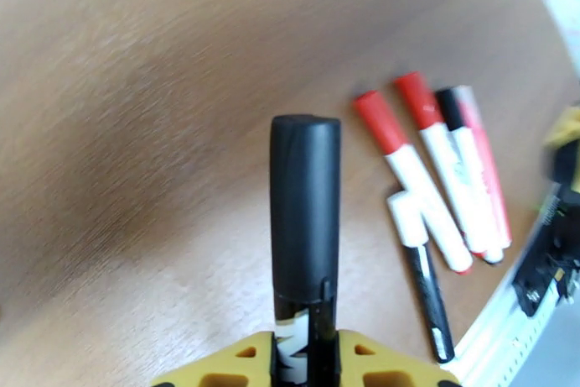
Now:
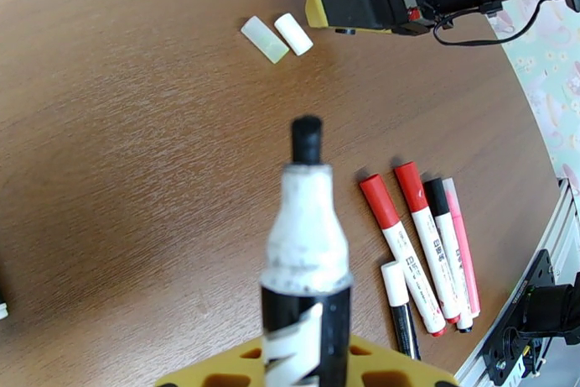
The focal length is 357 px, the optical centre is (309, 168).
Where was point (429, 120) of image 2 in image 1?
[433, 20]
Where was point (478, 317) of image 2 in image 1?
[509, 247]
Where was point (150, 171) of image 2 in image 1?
[98, 136]
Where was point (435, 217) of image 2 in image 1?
[450, 132]
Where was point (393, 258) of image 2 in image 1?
[402, 188]
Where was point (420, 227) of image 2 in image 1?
[431, 148]
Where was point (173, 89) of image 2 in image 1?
[113, 35]
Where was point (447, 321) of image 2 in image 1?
[474, 254]
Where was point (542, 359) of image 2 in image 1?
[575, 282]
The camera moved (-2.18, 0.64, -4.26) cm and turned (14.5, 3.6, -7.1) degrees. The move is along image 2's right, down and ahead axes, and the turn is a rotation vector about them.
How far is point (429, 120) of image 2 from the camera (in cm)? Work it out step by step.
In image 1: (433, 20)
Lens distortion: too large to triangulate
Depth by eye ≈ 31.8 cm
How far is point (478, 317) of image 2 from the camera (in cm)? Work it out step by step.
In image 1: (509, 247)
Lens distortion: too large to triangulate
Depth by eye ≈ 29.5 cm
